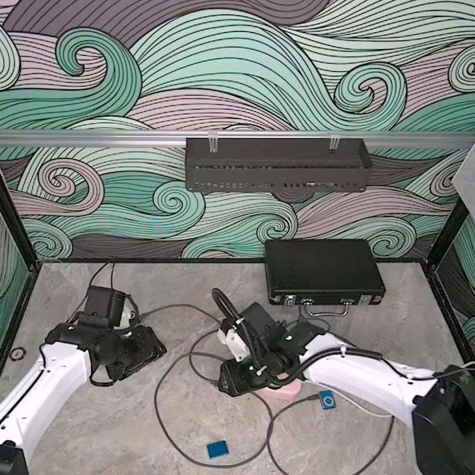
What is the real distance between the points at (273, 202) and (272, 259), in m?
0.16
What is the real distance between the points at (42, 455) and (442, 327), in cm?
100.2
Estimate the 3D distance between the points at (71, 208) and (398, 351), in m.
0.93
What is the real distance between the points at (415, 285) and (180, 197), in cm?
69.9
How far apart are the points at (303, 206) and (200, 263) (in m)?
0.33
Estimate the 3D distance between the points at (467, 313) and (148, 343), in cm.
87.5
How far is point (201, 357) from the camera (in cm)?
102.3
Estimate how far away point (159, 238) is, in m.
1.22
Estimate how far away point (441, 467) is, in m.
0.48
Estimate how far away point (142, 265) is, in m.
1.24
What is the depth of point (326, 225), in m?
1.20
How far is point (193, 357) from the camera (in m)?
1.03
